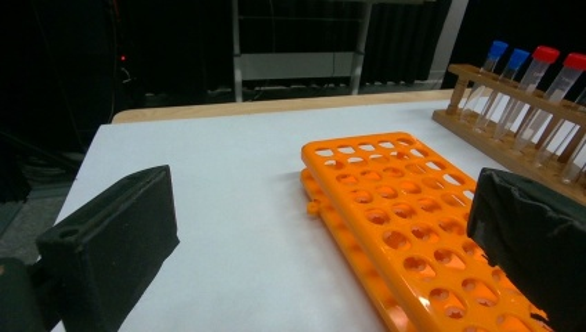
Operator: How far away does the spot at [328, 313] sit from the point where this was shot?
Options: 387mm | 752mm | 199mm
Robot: 199mm
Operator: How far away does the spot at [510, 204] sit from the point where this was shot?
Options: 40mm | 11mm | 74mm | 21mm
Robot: 74mm
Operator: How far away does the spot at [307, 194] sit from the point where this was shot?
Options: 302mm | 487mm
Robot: 302mm
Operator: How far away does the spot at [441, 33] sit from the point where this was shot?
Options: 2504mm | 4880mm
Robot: 2504mm
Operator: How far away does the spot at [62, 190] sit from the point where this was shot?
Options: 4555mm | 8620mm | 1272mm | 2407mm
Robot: 1272mm
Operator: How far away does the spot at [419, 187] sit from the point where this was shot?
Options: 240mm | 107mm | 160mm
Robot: 240mm
